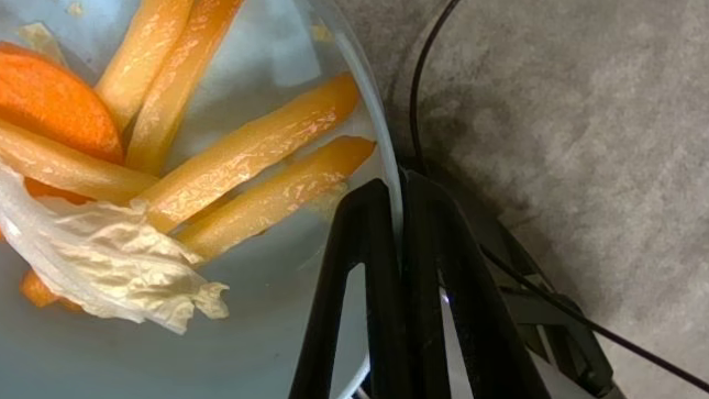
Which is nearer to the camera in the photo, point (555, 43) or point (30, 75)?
point (30, 75)

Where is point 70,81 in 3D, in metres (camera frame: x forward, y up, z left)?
(0.142, 0.024, 0.057)

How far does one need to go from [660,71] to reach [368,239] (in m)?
0.66

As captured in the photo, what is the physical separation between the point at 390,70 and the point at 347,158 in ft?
1.71

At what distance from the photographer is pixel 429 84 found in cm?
66.1

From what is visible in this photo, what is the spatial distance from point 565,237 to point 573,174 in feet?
0.34

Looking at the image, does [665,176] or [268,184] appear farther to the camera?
[665,176]

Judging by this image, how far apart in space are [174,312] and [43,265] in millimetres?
29

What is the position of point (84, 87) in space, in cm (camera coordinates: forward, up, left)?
(14.3, 2.3, 5.5)

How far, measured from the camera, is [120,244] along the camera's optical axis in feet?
0.46

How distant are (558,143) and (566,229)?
0.450 feet

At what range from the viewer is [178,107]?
14.7 cm

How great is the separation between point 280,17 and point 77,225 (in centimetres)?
5.9

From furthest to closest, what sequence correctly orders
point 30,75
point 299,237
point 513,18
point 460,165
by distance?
1. point 460,165
2. point 513,18
3. point 299,237
4. point 30,75

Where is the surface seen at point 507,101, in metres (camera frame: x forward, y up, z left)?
(0.687, 0.093, -0.146)

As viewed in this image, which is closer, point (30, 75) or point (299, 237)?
point (30, 75)

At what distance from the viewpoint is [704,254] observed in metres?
0.89

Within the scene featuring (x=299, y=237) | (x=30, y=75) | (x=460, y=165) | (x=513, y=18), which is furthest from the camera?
(x=460, y=165)

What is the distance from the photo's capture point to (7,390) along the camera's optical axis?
0.15 m

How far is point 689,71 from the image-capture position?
2.266ft

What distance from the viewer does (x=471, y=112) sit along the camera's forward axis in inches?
27.14

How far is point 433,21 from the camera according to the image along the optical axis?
2.028 ft

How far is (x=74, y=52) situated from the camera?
0.15 m
